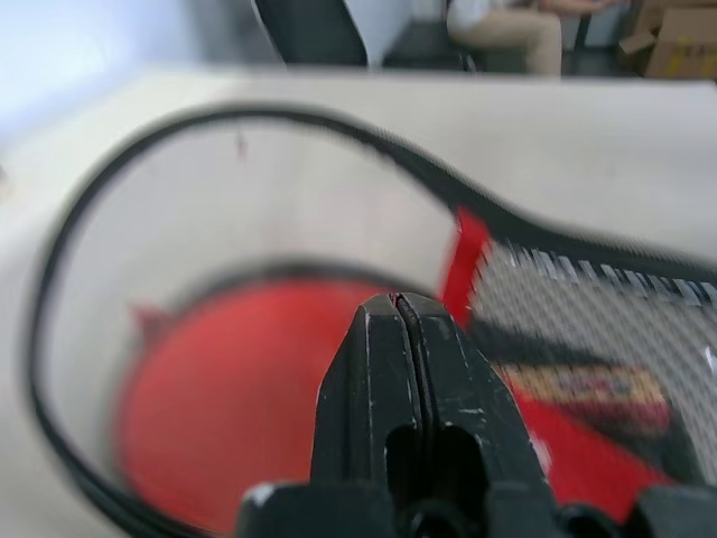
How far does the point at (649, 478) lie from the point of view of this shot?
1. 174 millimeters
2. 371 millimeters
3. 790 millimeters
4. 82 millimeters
1.
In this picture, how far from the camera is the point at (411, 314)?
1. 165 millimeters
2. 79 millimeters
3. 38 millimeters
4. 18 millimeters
2.
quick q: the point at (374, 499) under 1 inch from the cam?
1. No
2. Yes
1.
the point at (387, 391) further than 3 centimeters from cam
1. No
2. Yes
2.
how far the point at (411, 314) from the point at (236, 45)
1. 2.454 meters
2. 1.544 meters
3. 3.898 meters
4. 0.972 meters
4.
